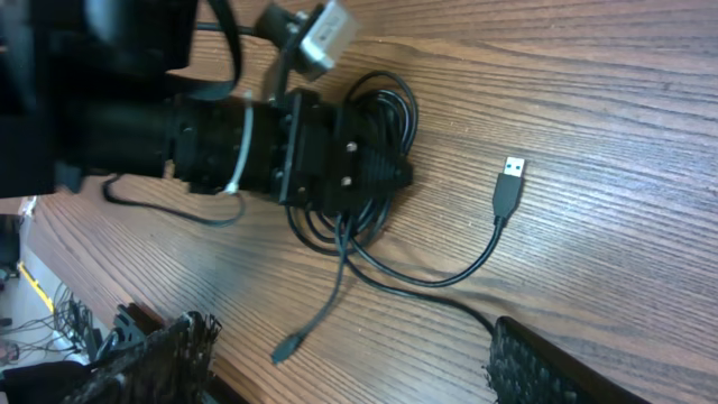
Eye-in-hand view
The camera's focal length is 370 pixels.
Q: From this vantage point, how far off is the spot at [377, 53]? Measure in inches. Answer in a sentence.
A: The z-distance from the camera to the spot at [377, 53] is 12.5 inches.
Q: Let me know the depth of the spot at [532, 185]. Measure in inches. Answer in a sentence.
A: From where the picture was taken, the spot at [532, 185] is about 9.6 inches away.
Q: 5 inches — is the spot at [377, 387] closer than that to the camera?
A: No.
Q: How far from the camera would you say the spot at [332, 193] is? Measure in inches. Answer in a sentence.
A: The depth of the spot at [332, 193] is 8.6 inches.
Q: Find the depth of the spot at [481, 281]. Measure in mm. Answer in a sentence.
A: Seen from the camera, the spot at [481, 281] lies at a depth of 254 millimetres.
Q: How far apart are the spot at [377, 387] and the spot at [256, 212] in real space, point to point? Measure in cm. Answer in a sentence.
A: The straight-line distance between the spot at [377, 387] and the spot at [256, 212] is 20.1 centimetres.
